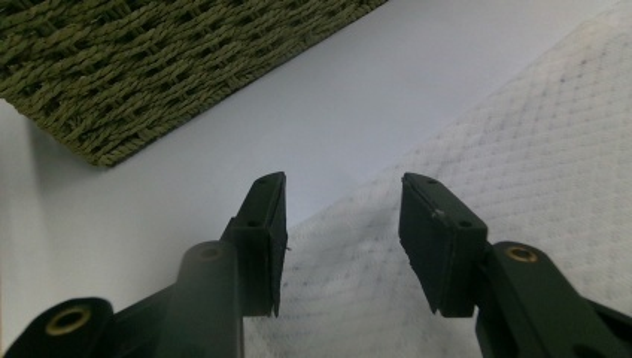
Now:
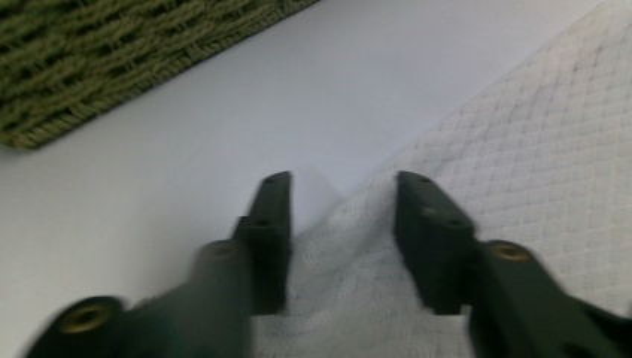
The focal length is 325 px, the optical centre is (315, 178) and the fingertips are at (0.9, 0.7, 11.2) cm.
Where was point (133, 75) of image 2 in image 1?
[185, 104]
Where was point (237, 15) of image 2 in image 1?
[267, 50]
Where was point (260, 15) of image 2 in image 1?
[286, 48]
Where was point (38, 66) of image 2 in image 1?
[117, 102]
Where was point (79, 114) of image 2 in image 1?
[144, 137]
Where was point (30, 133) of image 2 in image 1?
[109, 154]
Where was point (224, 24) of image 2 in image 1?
[256, 58]
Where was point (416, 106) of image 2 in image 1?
[420, 117]
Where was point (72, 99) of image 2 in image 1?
[140, 125]
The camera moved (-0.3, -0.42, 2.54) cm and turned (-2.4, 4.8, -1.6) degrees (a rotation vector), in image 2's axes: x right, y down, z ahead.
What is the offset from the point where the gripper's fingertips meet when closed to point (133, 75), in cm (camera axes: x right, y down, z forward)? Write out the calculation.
Match in image 1: (185, 104)
Lens distortion: small, but there's too little parallax to triangulate reliably
Estimated depth ≈ 14.4 cm
Right of the camera = (x − centre x) × depth ÷ focal length = (133 − 315) × 14.4 ÷ 325 = -8.1 cm
Down from the camera = (y − centre y) × depth ÷ focal length = (75 − 178) × 14.4 ÷ 325 = -4.6 cm
From the fingertips = (right, down, depth) − fingertips = (-8.1, -4.6, 14.4) − (0.9, 0.7, 11.2) = (-9.0, -5.3, 3.2) cm
If I closed now, would that point be between the fingertips? no
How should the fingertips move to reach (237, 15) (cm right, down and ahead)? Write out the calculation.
Match in image 1: (267, 50)
Lens distortion: small
Corrected for the turn = (267, 50) rotated by (2.4, -4.8, 1.6) degrees = (242, 30)
Disparity in y = 30 − 15 = 15 px
Pixels from centre = 30 − 178 = -148 px
Depth = (focal length × move down − pixels from centre × move ahead) ÷ disparity = (325 × (-0.42) − (-148) × 2.54) ÷ 15 = (-136.5 − (-375.92)) ÷ 15 = 239.42 ÷ 15 = 16.0 cm
Right of the camera = (x − centre x) × depth ÷ focal length = (237 − 315) × 16.0 ÷ 325 = -3.8 cm
Down from the camera = (y − centre y) × depth ÷ focal length = (15 − 178) × 16.0 ÷ 325 = -8.0 cm
From the fingertips = (right, down, depth) − fingertips = (-3.8, -8.0, 16.0) − (0.9, 0.7, 11.2) = (-4.7, -8.7, 4.8) cm
If I closed now, would that point be between the fingertips? no
